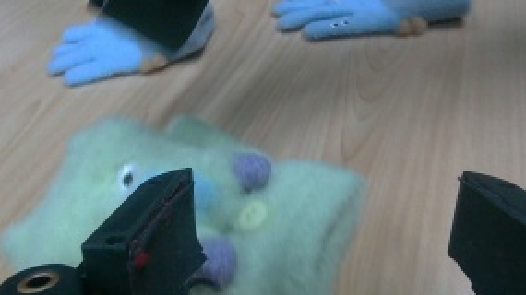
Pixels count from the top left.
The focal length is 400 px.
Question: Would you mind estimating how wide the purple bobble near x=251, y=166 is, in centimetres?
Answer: I'd put it at 1.3 centimetres.

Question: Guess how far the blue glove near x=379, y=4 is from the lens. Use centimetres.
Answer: It's about 26.9 centimetres away.

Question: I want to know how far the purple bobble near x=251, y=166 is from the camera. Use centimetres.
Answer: Roughly 14.0 centimetres from the viewpoint.

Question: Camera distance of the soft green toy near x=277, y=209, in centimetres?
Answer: 13.4 centimetres.

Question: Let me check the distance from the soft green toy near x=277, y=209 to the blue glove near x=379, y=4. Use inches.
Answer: Close to 7.8 inches.

